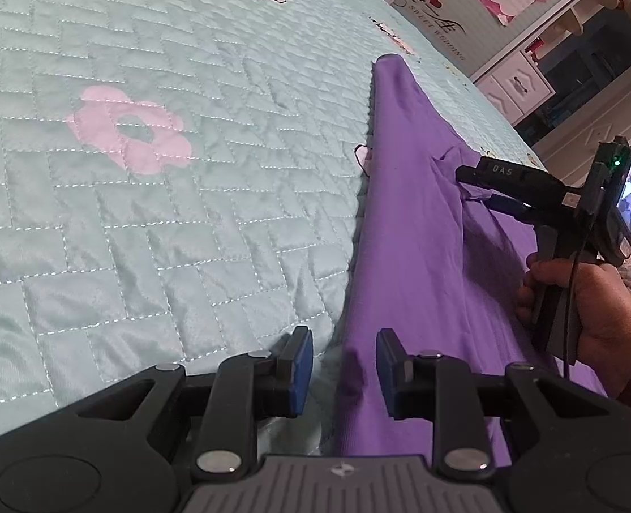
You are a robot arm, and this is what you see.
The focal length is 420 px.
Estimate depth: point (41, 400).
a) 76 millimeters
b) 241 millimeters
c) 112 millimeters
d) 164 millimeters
a
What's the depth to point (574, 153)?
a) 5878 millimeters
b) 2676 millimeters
b
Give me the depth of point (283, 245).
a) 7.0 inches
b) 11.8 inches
a
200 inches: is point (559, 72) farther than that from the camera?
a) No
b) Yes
a
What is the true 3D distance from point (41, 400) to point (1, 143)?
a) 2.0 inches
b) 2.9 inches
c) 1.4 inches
b
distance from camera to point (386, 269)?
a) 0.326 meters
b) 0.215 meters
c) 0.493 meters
b
